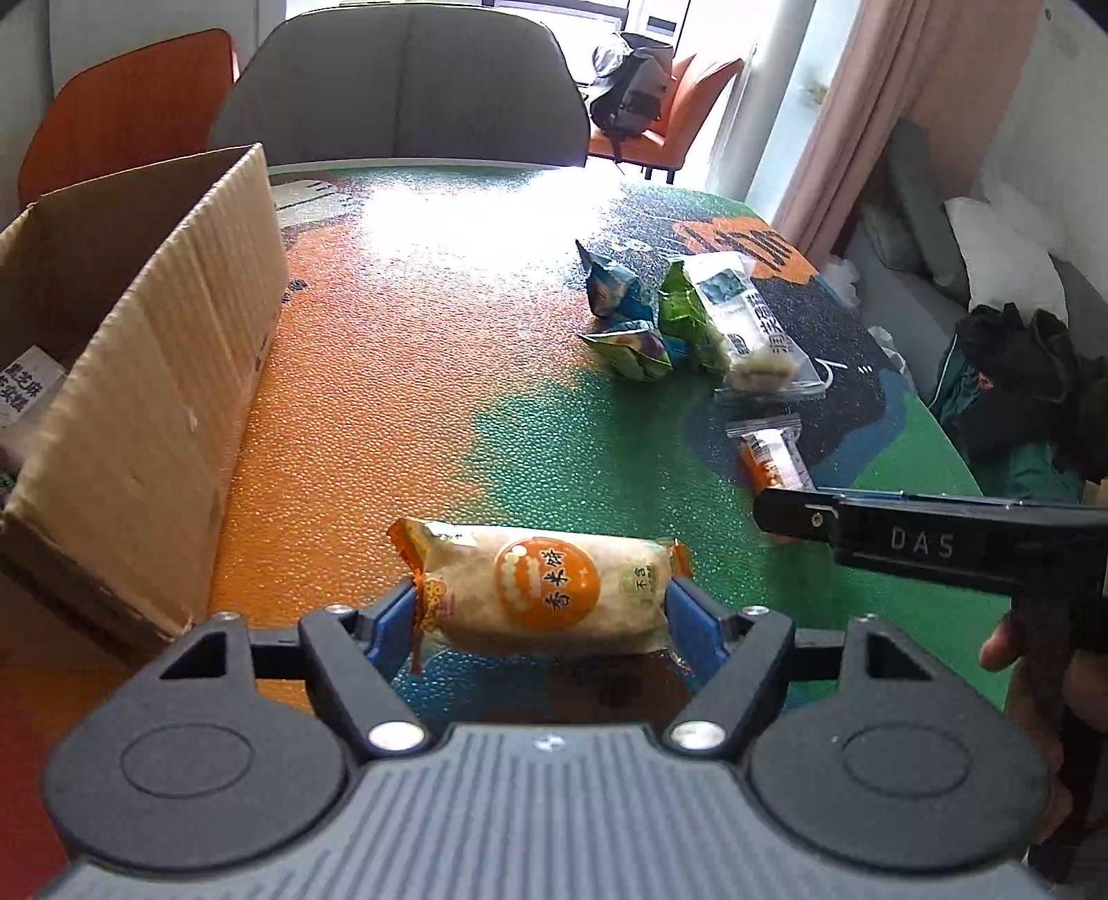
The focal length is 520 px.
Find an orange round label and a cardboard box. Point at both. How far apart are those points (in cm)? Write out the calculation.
Orange round label: at (548, 582), depth ≈ 13.6 cm
Cardboard box: at (152, 276), depth ≈ 10.2 cm
Difference in the image plane ≈ 13.5 cm
Depth difference = 13.6 - 10.2 = 3.4 cm
Straight-line distance = √(difference in the image plane² + depth difference²) = √(13.5² + 3.4²) = 13.9 cm
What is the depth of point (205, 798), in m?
0.040
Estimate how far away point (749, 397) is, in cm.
25.8
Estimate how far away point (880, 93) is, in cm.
110.3
